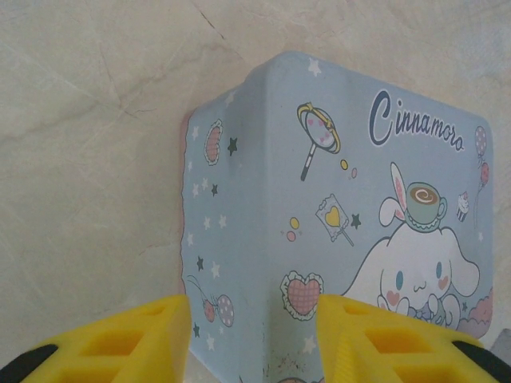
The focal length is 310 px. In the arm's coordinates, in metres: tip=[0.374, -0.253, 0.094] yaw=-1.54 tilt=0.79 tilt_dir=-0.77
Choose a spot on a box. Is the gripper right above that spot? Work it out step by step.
Box: at (343, 199)
Spot straight below the gripper: (250, 310)
Offset right in the picture: about 0.036 m
Offset up in the picture: about 0.033 m
Picture right, in the arm's axes = (cos(yaw), sin(yaw)) = (cos(-1.54), sin(-1.54)) = (0.031, -1.000)
Picture up, in the arm's axes = (-sin(yaw), cos(yaw)) = (1.000, 0.031)
Move = offset right * picture right + offset up * picture up = 0.036 * (0.031, -1.000) + 0.033 * (1.000, 0.031) = (0.034, -0.035) m
New position = tip + move = (0.374, -0.253) + (0.034, -0.035) = (0.408, -0.288) m
Length of the move = sqrt(0.034^2 + (-0.035)^2) = 0.049 m
Lined up (within 0.02 m)? 0.049 >= 0.02, so no
